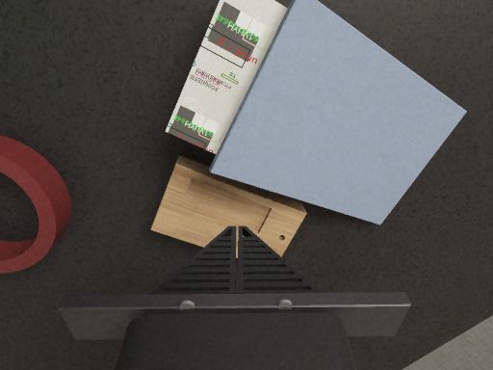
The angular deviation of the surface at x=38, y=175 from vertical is 1 deg.
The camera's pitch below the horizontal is 65 deg.
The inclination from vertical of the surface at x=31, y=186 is 90 deg.
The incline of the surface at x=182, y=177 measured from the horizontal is 0 deg.
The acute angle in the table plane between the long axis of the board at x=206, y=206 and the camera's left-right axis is 24 deg.
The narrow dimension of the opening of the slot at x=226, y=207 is 0.9 in.
